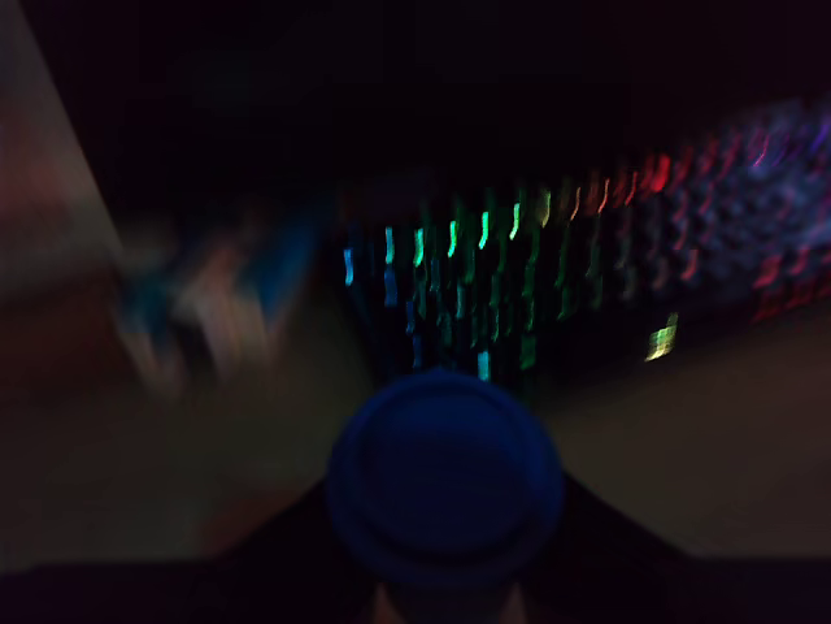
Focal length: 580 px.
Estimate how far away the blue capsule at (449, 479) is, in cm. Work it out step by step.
True size: about 3.4 cm
Endpoints: (379, 575), (510, 397)
Size in the image = sqrt((510 - 379)^2 + (575 - 397)^2) = 221 px
Distance from the camera = focal length * true size / size in the image = 580 * 3.4 / 221 = 8.9 cm
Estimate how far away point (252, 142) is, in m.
0.197
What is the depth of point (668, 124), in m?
0.252
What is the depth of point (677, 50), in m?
0.224
